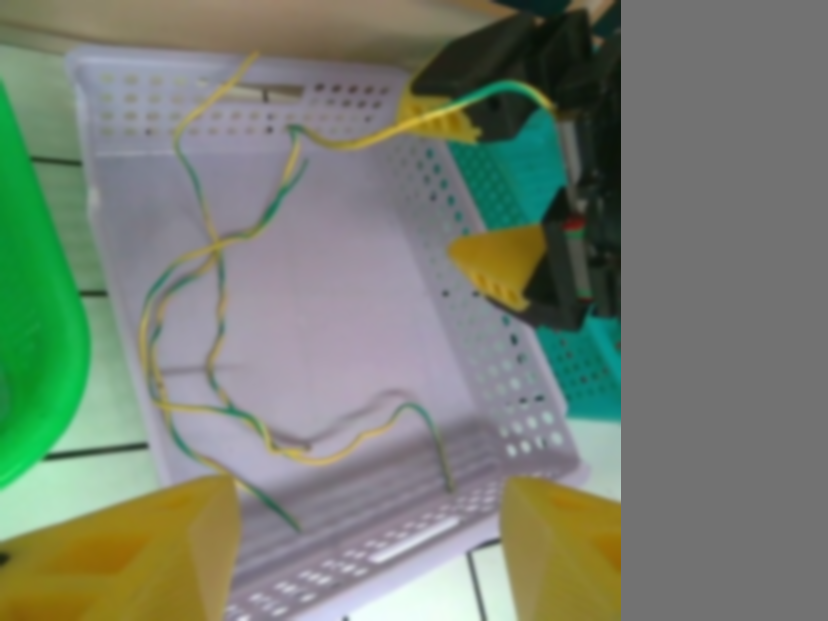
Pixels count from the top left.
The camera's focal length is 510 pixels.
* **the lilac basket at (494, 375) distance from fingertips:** 310 millimeters
